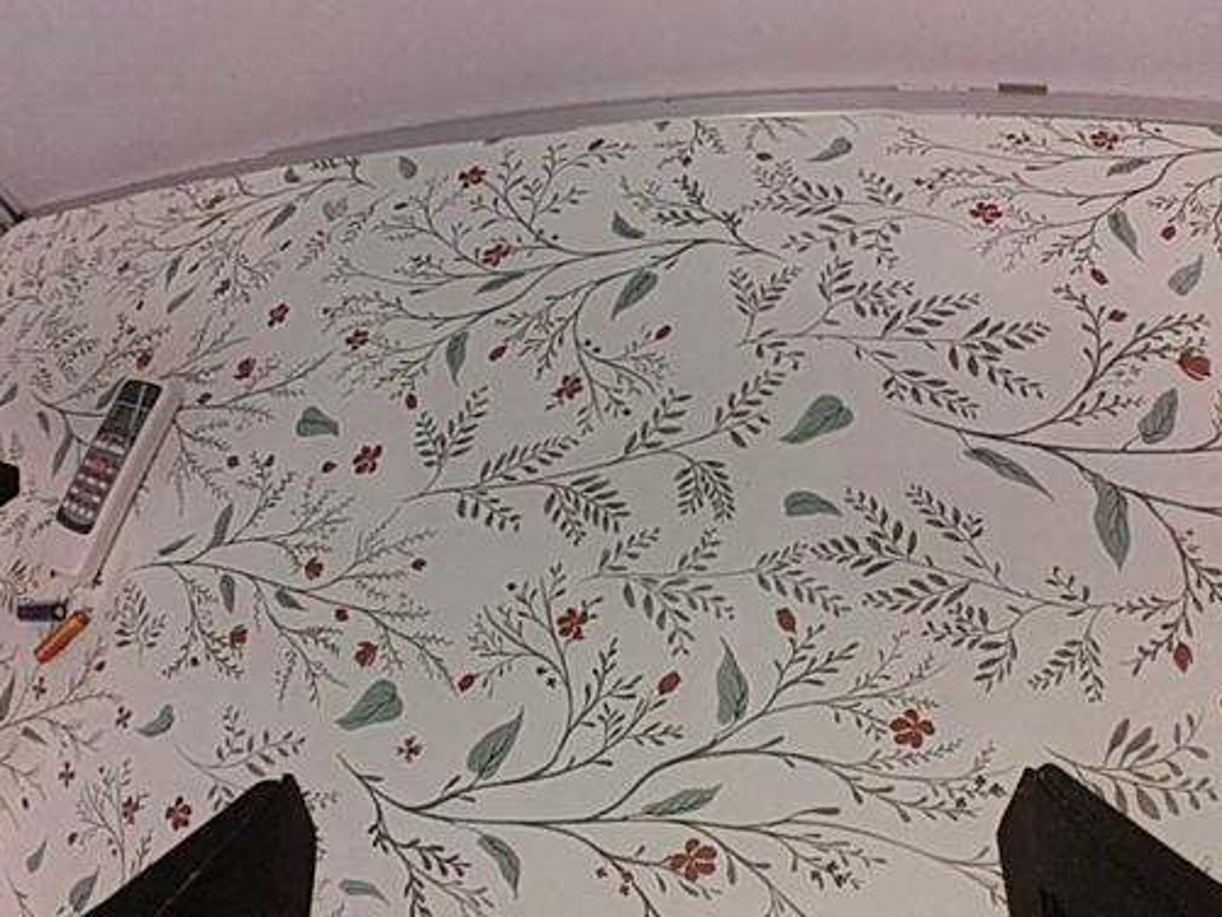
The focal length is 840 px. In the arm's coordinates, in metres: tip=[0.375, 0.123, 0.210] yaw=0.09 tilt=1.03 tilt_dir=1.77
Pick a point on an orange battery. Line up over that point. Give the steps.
Orange battery: at (64, 635)
Spot straight below the gripper: (767, 870)
Gap right in the image ≈ -0.380 m
Gap up in the image ≈ 0.104 m
Image right, in the arm's axes = (cos(yaw), sin(yaw)) = (cos(0.09), sin(0.09)) = (0.996, 0.090)
Image up, in the arm's axes = (-sin(yaw), cos(yaw)) = (-0.090, 0.996)
Move = gap right × image right + gap up × image up = -0.380 × (0.996, 0.090) + 0.104 × (-0.090, 0.996) = (-0.388, 0.069) m
New position = tip + move = (0.375, 0.123) + (-0.388, 0.069) = (-0.013, 0.192) m
Length of the move = √((-0.388)² + 0.069²) = 0.394 m
Lined up to begin with (within 0.02 m)? 0.394 ≥ 0.02, so no
